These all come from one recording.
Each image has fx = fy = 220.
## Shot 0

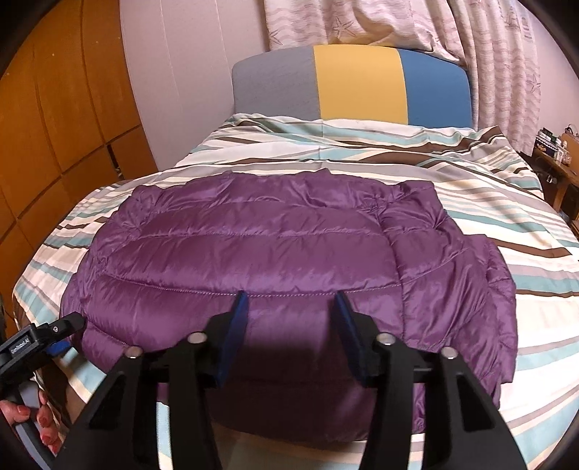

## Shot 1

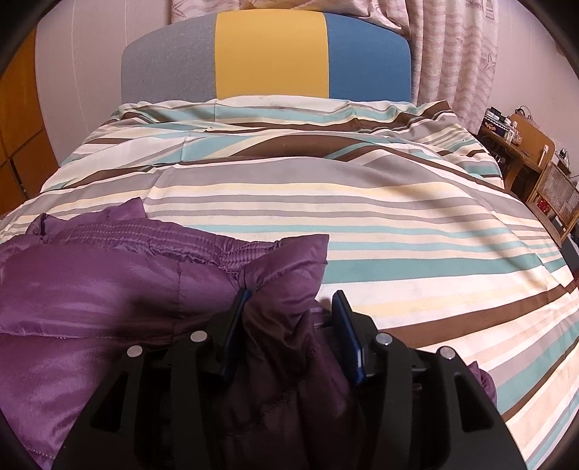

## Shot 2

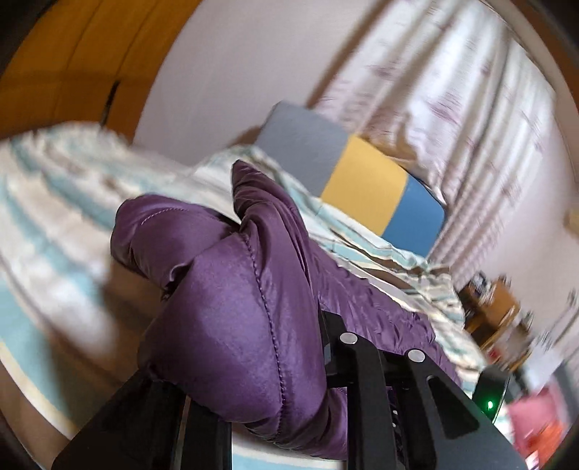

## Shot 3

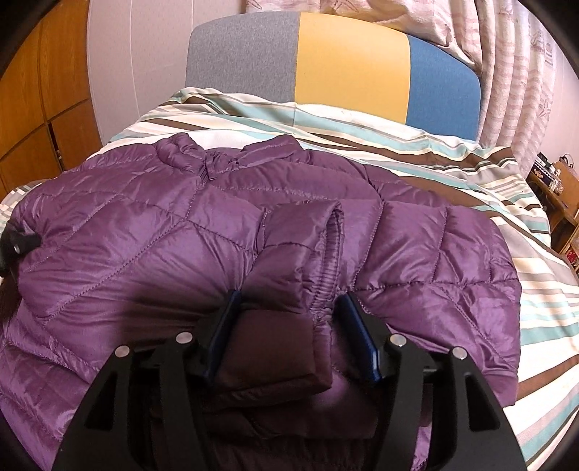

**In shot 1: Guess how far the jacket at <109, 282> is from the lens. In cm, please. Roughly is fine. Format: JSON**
{"answer_cm": 8}

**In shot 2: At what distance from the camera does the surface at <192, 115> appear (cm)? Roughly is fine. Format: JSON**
{"answer_cm": 114}

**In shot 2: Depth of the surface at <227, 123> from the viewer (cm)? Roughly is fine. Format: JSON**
{"answer_cm": 116}

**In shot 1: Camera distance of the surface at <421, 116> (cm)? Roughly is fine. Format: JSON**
{"answer_cm": 55}

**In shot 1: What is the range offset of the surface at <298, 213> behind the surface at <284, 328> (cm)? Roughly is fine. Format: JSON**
{"answer_cm": 9}

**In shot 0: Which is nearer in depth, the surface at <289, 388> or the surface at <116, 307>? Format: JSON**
{"answer": "surface at <289, 388>"}

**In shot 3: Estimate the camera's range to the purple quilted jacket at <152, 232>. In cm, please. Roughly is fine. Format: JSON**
{"answer_cm": 13}

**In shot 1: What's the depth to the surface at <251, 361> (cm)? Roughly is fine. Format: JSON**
{"answer_cm": 9}

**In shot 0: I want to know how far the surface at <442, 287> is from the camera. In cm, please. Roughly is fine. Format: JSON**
{"answer_cm": 13}

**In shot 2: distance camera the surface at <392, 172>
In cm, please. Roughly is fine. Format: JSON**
{"answer_cm": 101}

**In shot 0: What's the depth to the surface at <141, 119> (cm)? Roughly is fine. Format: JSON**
{"answer_cm": 121}

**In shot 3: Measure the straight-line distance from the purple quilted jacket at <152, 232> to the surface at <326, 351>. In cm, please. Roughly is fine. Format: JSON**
{"answer_cm": 12}

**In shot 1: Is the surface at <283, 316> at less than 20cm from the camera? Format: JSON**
{"answer": true}

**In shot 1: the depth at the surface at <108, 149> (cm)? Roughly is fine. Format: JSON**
{"answer_cm": 31}

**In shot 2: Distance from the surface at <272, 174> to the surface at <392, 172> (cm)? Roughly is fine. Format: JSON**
{"answer_cm": 60}

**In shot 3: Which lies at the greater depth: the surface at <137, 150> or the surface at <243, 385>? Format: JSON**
{"answer": "surface at <137, 150>"}

